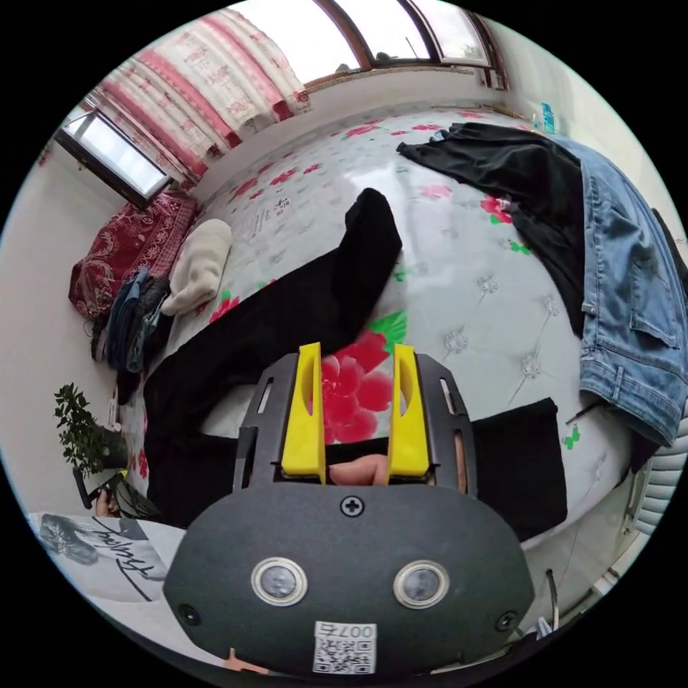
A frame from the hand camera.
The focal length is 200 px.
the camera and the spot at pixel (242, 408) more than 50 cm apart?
no
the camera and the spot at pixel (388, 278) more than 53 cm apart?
no
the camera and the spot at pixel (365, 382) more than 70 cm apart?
no
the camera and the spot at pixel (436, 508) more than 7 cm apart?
no
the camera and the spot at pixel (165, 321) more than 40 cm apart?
yes
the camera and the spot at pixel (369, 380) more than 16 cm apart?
yes
